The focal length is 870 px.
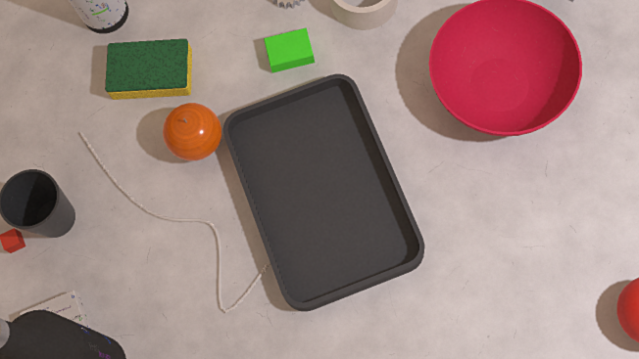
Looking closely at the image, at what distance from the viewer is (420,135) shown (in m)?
1.11

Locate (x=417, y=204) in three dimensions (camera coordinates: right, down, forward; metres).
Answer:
(0.123, 0.032, 1.087)

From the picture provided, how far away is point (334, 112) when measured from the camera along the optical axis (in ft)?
3.71

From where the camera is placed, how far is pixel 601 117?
1102 millimetres

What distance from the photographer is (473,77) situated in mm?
1128

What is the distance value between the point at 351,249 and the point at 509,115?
0.867 ft

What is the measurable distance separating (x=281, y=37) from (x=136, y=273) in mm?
356

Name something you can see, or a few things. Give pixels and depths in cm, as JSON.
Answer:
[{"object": "bottle", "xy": [52, 353], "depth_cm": 85.5}, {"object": "cube", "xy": [12, 241], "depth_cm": 109.4}]

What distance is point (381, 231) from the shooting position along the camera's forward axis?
1077mm

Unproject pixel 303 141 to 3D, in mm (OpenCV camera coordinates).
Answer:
(-21, -49, 1122)

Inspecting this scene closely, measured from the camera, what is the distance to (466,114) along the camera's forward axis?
109.9 centimetres

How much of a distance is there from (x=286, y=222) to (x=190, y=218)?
0.12 m

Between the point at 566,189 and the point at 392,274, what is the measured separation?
245 millimetres

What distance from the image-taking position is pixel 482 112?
1.11 meters

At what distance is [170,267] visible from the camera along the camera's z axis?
1.09 m
